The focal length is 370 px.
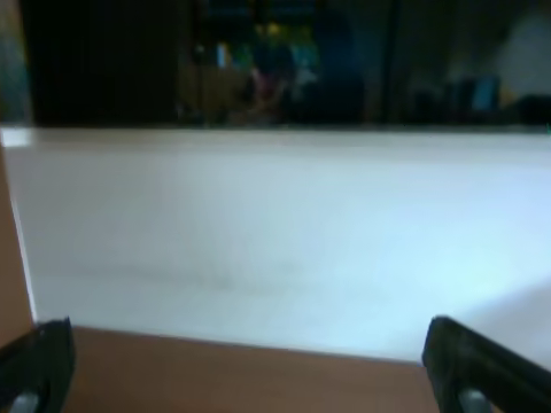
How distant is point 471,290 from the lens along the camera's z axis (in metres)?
0.613

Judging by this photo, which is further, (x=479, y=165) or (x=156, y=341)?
(x=156, y=341)

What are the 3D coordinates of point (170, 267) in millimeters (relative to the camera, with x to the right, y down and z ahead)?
(-190, 111, 661)

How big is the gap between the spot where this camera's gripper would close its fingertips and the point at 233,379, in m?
0.568

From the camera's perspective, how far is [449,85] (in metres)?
0.662

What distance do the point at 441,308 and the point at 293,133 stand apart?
1.231ft

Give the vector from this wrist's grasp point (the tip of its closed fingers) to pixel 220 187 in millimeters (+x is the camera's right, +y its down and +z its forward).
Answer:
(-84, -65, 514)

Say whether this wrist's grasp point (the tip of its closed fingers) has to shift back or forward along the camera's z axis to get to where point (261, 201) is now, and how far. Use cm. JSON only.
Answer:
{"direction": "forward", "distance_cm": 51.3}

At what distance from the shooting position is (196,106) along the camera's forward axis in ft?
2.322

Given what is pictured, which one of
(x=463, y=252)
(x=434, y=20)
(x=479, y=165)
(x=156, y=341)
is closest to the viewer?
(x=479, y=165)

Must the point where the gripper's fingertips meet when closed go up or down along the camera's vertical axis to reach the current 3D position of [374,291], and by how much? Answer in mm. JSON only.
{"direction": "down", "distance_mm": 109}

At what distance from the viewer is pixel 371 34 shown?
652mm

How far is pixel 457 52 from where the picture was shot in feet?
2.125

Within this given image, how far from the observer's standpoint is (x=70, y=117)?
0.733 m

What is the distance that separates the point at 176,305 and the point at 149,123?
35.8cm

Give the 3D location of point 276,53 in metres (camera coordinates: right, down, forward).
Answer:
(0.000, -0.276, 0.672)

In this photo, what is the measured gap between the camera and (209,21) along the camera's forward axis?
0.667 m

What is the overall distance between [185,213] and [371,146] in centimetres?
31.9

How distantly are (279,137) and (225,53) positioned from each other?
225mm

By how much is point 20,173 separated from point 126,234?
0.737 ft

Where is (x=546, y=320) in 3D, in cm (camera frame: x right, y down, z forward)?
(43.1, 18.2, 61.4)

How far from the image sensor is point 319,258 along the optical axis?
0.626m

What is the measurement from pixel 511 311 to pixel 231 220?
0.475 m

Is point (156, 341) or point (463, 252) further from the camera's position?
point (156, 341)

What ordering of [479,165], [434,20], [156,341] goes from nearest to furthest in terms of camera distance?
[479,165] → [434,20] → [156,341]

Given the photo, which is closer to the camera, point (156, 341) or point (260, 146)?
point (260, 146)

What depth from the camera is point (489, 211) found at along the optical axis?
574mm
